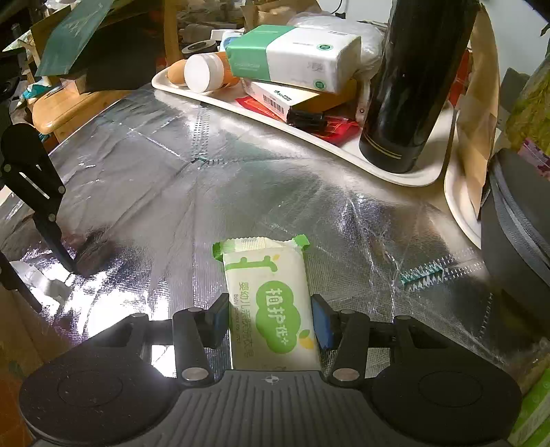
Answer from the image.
**Question:** Not the pixel distance, the real one: how far is the spot at pixel column 269, row 87 from the soft pack at column 272, row 302? Tell me briefly.
**Answer:** Estimated: 23.4 centimetres.

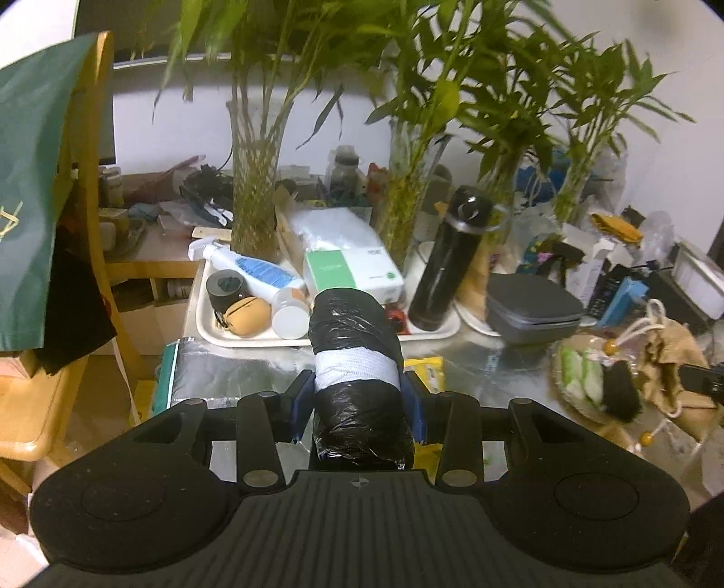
**Question:** Not the pixel distance, the real one: how far is the white tray at column 234, row 340 from the black plastic-wrapped roll at column 357, row 384? Tell me briefly.
**Answer:** Estimated: 35.5 centimetres.

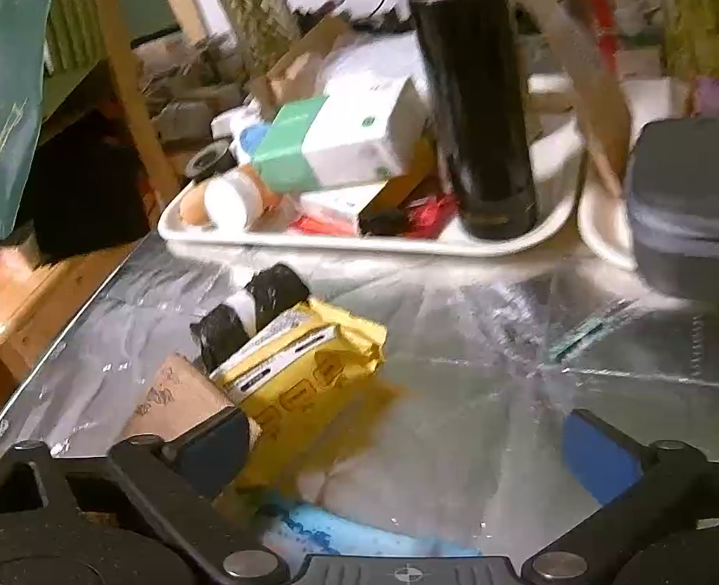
**Question:** Not the pixel distance, the real one: how far is the yellow packet at column 309, row 362 from the spot at pixel column 176, row 93? Tell me briefly.
**Answer:** Estimated: 104.4 centimetres.

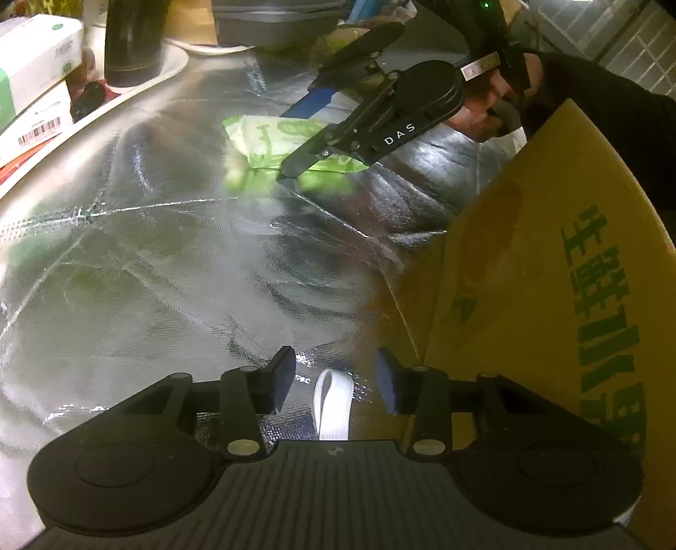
**Question:** Not the pixel distance, the real one: how far is the spot at pixel column 267, row 46 from the white strap at column 334, row 402? Tell me briefly.
**Answer:** Estimated: 37.6 centimetres.

